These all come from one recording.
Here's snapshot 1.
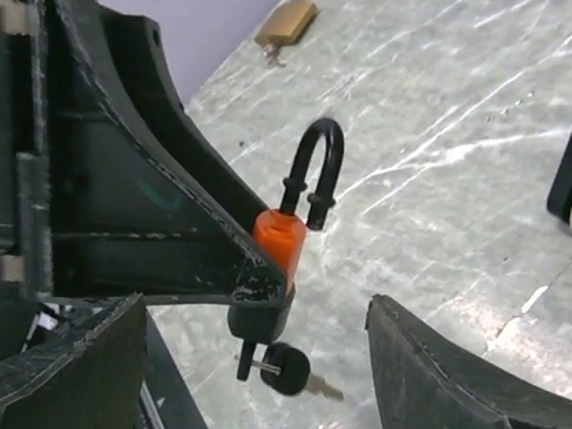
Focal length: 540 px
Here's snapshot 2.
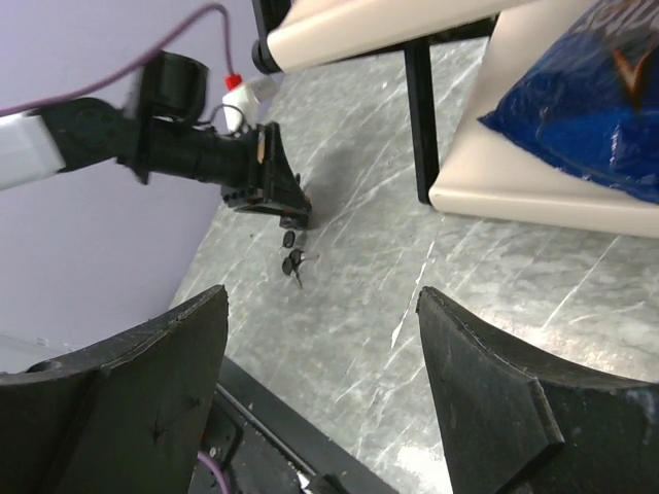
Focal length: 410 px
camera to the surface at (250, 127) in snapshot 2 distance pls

About 0.470 m.

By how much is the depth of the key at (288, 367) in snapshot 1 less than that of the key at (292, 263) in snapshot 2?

0.292 m.

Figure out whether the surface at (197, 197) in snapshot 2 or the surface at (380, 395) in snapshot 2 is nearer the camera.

The surface at (380, 395) in snapshot 2.

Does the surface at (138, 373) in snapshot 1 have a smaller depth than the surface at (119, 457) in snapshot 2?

No.

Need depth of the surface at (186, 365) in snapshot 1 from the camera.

About 0.421 m.

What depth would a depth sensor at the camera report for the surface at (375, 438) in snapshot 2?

About 0.351 m.

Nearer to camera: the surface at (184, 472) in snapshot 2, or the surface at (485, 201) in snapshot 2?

The surface at (184, 472) in snapshot 2.

